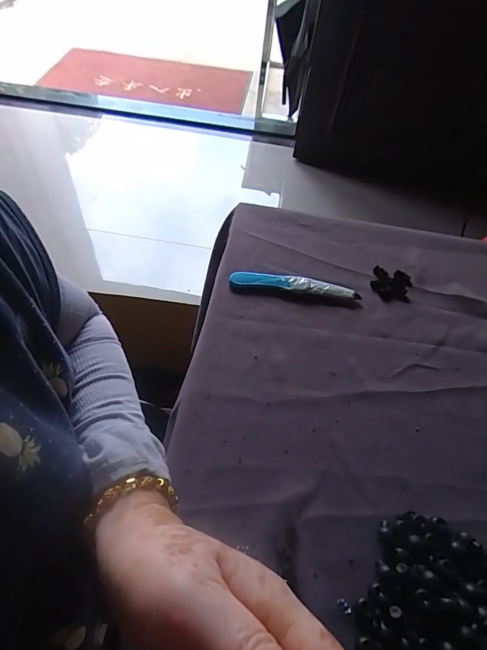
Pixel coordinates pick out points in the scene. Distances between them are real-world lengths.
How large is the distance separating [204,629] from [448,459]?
32.7 centimetres

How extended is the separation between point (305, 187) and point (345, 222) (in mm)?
1221

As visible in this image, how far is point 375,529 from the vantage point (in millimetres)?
317

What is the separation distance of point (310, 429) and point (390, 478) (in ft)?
0.283

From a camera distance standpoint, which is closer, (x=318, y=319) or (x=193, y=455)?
(x=193, y=455)

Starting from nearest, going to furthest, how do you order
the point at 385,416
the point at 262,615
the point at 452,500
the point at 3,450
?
the point at 262,615 < the point at 3,450 < the point at 452,500 < the point at 385,416

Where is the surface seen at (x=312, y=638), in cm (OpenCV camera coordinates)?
(2.4, 10.9, 12.5)

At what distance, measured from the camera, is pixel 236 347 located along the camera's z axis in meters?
0.430

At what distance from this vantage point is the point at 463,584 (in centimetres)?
28.4

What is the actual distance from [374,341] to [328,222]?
212 mm

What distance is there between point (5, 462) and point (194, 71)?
2429 millimetres

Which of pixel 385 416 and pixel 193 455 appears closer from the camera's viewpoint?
pixel 193 455

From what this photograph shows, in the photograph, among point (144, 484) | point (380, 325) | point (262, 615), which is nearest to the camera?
point (262, 615)

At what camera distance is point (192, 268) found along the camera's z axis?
134.1 centimetres

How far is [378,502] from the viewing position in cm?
33.8

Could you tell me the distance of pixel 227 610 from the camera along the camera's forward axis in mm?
126

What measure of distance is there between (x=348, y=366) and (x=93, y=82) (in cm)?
241.0

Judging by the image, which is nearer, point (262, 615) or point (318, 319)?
point (262, 615)

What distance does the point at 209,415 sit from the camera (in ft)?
1.240

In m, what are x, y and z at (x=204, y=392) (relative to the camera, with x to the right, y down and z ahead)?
(-0.041, 0.072, 0.391)

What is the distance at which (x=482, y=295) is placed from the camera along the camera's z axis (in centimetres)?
49.9

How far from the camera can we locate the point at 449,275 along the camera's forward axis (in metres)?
0.516

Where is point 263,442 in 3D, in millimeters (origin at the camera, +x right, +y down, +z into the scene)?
(20, 117, 365)
